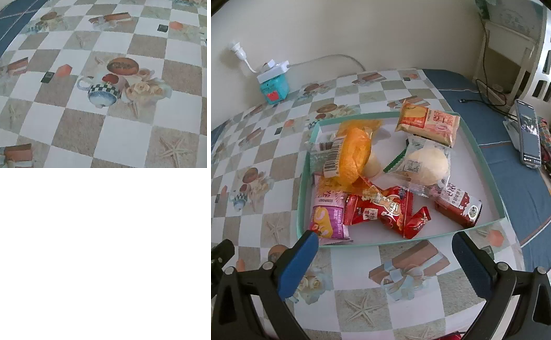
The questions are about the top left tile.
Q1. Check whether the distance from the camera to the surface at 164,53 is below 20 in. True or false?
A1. True

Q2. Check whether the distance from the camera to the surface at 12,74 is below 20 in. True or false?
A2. True

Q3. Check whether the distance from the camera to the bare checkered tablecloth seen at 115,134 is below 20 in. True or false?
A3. True

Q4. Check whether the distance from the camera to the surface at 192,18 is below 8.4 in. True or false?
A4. False

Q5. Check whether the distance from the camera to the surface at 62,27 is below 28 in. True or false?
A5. True

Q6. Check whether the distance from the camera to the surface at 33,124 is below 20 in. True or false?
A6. True

